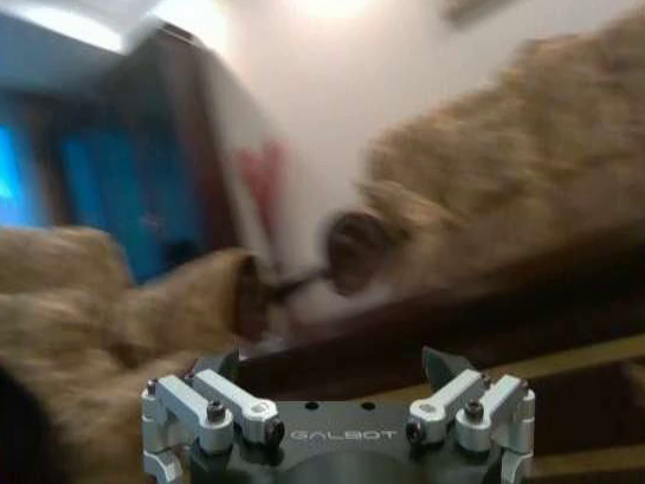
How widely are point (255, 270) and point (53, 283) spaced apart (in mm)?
751

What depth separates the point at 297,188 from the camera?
9.166 ft

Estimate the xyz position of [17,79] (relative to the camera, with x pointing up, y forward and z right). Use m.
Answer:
(0.995, 3.023, -2.500)

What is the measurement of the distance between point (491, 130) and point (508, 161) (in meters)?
0.14

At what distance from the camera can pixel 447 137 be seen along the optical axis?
6.509 feet

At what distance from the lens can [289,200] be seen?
9.277 feet

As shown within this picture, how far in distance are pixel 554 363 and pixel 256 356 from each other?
39.1cm

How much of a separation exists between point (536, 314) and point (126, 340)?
1.49 meters

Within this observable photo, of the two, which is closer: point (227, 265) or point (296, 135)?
point (227, 265)

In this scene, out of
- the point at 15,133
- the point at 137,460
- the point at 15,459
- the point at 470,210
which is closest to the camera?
the point at 15,459

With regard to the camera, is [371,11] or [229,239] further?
[229,239]

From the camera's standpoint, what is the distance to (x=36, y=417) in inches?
28.96

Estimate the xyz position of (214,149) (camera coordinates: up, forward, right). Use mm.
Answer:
(539, 2933, -833)

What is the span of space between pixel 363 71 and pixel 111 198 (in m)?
2.12

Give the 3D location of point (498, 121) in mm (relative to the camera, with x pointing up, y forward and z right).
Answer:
(448, 1894, 869)

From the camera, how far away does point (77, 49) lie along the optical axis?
294.8cm

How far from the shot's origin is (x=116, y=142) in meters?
2.94

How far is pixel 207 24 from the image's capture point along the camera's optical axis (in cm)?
299.4

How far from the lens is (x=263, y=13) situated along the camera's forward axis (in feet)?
9.17

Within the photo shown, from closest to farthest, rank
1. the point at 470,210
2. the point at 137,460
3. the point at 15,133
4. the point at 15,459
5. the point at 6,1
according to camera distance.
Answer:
the point at 15,459 < the point at 137,460 < the point at 470,210 < the point at 6,1 < the point at 15,133

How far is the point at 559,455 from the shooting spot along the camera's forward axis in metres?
0.45

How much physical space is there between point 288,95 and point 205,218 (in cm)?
89.7

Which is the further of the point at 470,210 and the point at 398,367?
the point at 470,210
